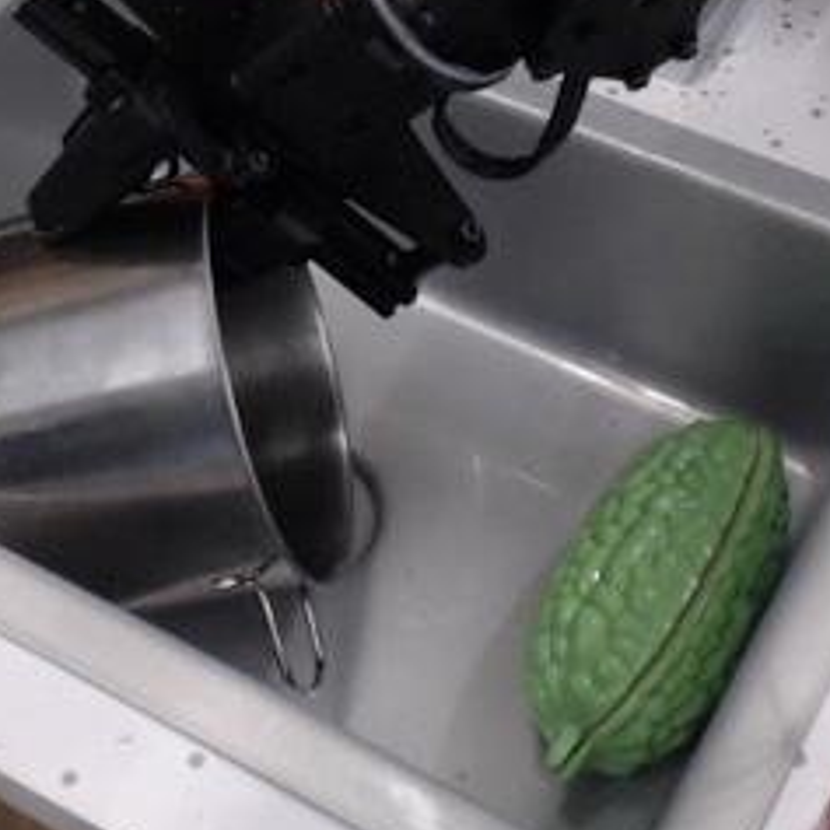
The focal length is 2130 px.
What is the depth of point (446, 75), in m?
0.37
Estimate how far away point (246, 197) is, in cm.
42.5
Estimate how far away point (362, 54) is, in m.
0.38
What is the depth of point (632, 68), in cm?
37.6
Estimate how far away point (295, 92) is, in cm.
39.3
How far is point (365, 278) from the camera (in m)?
0.43
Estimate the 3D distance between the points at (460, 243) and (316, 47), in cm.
5.7
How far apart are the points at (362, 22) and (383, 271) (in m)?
0.07
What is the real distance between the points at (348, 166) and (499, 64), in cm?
4.1
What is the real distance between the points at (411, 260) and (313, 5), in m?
0.07
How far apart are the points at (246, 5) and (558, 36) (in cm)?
7.8
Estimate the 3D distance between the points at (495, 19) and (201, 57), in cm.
6.2
